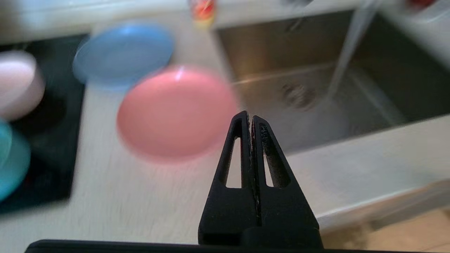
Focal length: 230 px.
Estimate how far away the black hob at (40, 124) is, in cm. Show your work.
Actual size ≈ 12.8 cm
Edge pixels: (11, 124), (79, 124)
Size in pixels = 79 − 11 = 68 px
Depth = focal length × actual size / size in pixels = 230 × 12.8 / 68 = 43.3 cm
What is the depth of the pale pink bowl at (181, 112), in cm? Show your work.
Actual size ≈ 20.6 cm
Edge pixels: (121, 137), (232, 92)
Size in pixels = √((232 − 121)² + (137 − 92)²) = 120 px
Depth = focal length × actual size / size in pixels = 230 × 20.6 / 120 = 39.5 cm
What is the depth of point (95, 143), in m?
0.391
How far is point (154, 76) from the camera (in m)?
0.456
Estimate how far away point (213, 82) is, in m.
0.446
